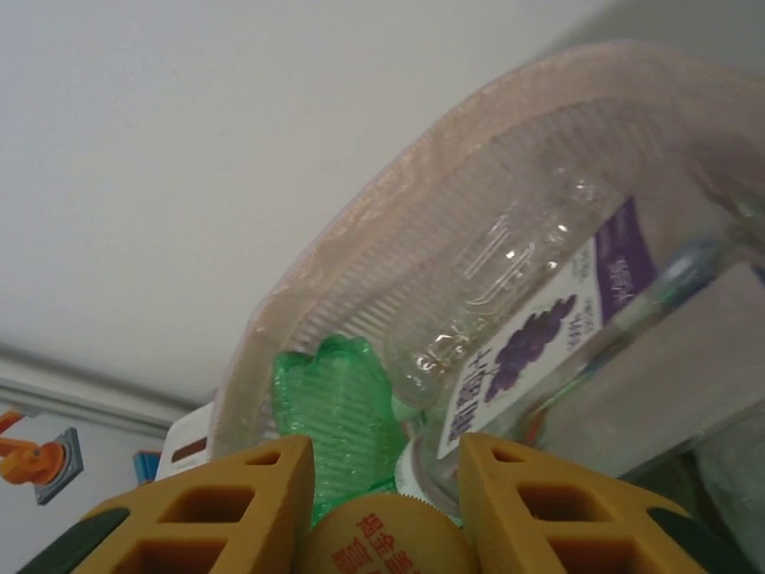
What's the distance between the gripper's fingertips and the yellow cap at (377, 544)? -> 0.023 meters
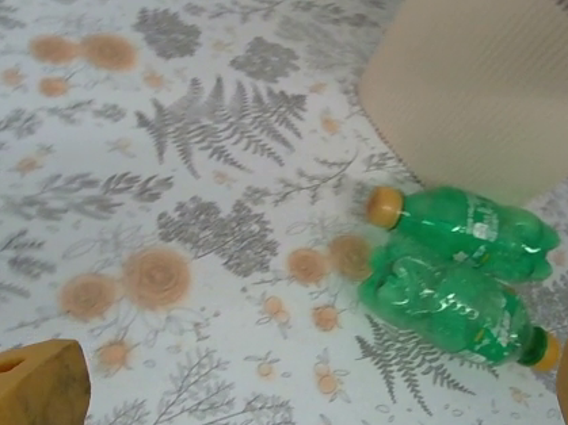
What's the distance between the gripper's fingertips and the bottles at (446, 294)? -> 0.277 meters
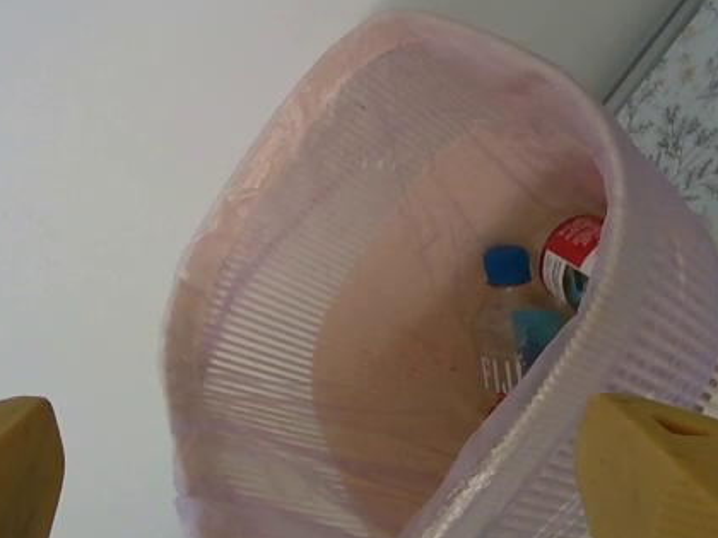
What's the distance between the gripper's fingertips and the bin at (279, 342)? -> 0.340 meters
